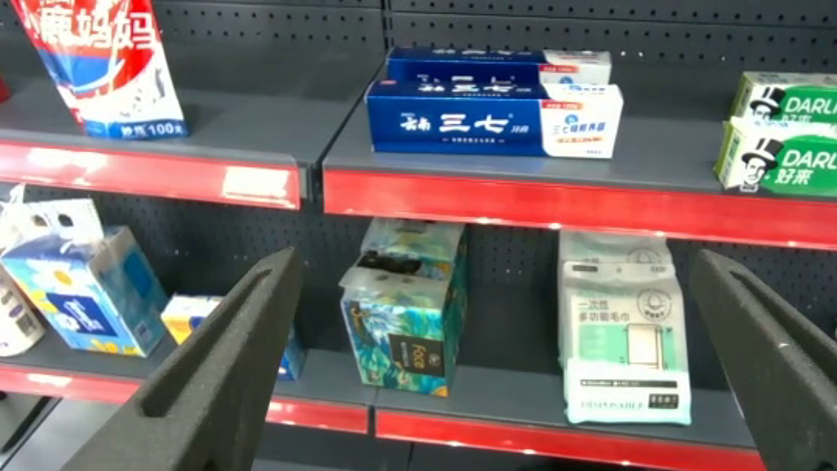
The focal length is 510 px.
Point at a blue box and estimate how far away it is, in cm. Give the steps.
Location: (92, 285)
Endpoints: (62, 239), (125, 353)
Size in pixels = √((125 - 62)² + (353 - 239)²) = 130 px
Physical size ≈ 18.9 cm
Depth = focal length × physical size / size in pixels = 510 × 18.9 / 130 = 74.1 cm
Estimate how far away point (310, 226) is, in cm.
88.9
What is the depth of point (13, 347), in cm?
80.2
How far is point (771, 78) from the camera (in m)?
0.50
